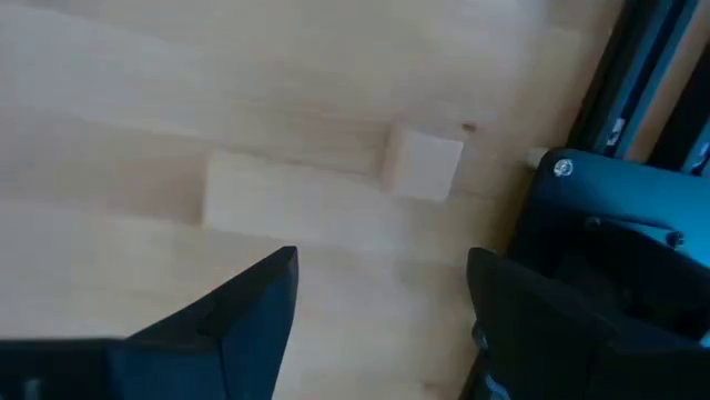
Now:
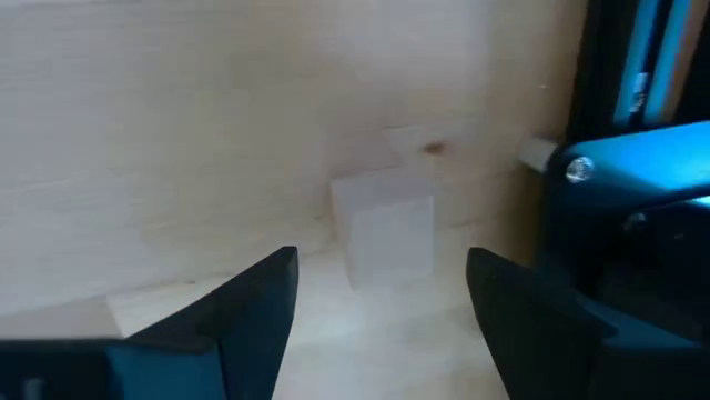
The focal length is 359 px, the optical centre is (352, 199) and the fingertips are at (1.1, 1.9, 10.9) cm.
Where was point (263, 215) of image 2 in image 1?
[340, 130]
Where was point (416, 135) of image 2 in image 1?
[461, 112]
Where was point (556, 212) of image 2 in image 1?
[537, 198]
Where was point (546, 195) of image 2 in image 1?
[533, 185]
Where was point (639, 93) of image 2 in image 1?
[616, 132]
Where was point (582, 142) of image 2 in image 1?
[571, 149]
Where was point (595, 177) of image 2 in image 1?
[573, 177]
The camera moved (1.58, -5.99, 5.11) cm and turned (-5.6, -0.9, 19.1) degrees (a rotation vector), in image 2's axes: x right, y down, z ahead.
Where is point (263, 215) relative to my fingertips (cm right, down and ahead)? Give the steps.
Same point in image 1: (340, 130)
Lens distortion: small
Corrected for the turn = (340, 130) rotated by (5.6, 0.9, -19.1) degrees = (317, 101)
Shift in y = 101 - 215 = -114 px
Pixels from centre = 101 - 199 = -98 px
Depth = (focal length * move down - pixels from centre * move ahead) / shift = (359 * (-5.99) - (-98) * 5.11) / (-114) = (-2150.41 - (-500.78)) / (-114) = -1649.63 / (-114) = 14.5 cm
Right of the camera = (x - centre x) * depth / focal length = (263 - 352) * 14.5 / 359 = -3.6 cm
Down from the camera = (y - centre y) * depth / focal length = (215 - 199) * 14.5 / 359 = 0.6 cm
From the fingertips = (right, down, depth) - fingertips = (-3.6, 0.6, 14.5) - (1.1, 1.9, 10.9) = (-4.7, -1.3, 3.6) cm
Would the fingertips close on that exact spot? no
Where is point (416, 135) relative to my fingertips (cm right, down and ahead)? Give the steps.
Same point in image 1: (461, 112)
Lens distortion: small
Corrected for the turn = (461, 112) rotated by (5.6, 0.9, -19.1) degrees = (429, 40)
Shift in y = 40 - 135 = -95 px
Pixels from centre = 40 - 199 = -159 px
Depth = (focal length * move down - pixels from centre * move ahead) / shift = (359 * (-5.99) - (-159) * 5.11) / (-95) = (-2150.41 - (-812.49)) / (-95) = -1337.92 / (-95) = 14.1 cm
Right of the camera = (x - centre x) * depth / focal length = (416 - 352) * 14.1 / 359 = 2.5 cm
Down from the camera = (y - centre y) * depth / focal length = (135 - 199) * 14.1 / 359 = -2.5 cm
From the fingertips = (right, down, depth) - fingertips = (2.5, -2.5, 14.1) - (1.1, 1.9, 10.9) = (1.4, -4.4, 3.2) cm
Would the fingertips close on that exact spot? no
